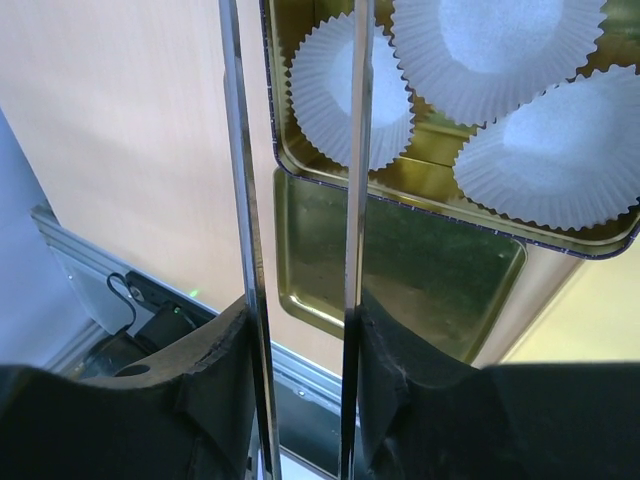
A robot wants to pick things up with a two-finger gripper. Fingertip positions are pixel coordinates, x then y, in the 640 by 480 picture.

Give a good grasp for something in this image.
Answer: [[268, 261], [297, 262]]

